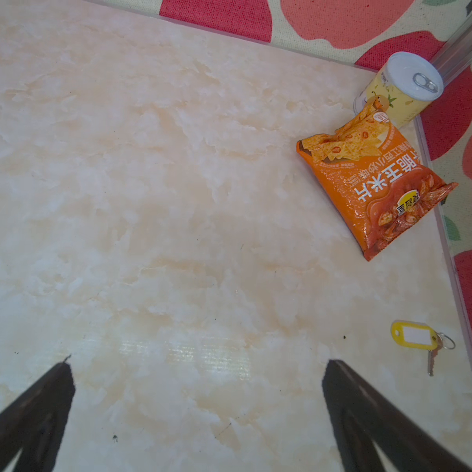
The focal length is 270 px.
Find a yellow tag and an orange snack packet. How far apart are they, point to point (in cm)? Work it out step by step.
Yellow tag: at (413, 335), depth ≈ 27.3 cm
Orange snack packet: at (381, 187), depth ≈ 29.1 cm
Gap in the image plane ≈ 14.7 cm
Depth gap = 29.1 − 27.3 = 1.8 cm
Total distance = √(gap in the image plane² + depth gap²) = √(14.7² + 1.8²) = 14.8 cm
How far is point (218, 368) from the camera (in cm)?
23.8
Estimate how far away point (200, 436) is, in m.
0.22
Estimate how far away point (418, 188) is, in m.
0.29
